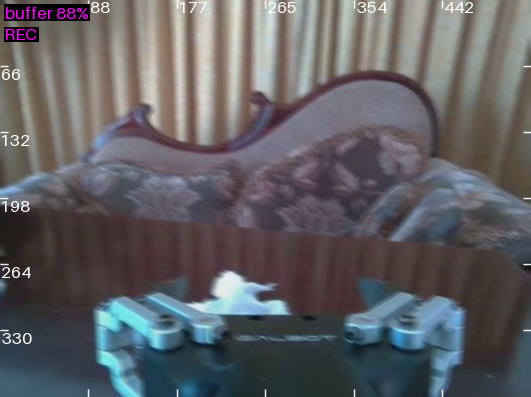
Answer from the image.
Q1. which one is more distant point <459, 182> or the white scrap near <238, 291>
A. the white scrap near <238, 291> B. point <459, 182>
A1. B. point <459, 182>

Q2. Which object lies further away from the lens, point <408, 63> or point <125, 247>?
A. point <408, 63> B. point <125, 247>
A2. A. point <408, 63>

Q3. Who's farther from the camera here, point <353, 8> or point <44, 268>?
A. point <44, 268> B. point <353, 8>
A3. B. point <353, 8>

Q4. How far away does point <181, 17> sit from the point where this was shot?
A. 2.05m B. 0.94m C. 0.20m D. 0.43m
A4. A. 2.05m

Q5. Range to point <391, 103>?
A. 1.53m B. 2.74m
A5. A. 1.53m

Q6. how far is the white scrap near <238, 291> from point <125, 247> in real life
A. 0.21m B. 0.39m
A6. A. 0.21m

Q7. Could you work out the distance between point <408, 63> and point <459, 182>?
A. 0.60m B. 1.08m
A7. B. 1.08m

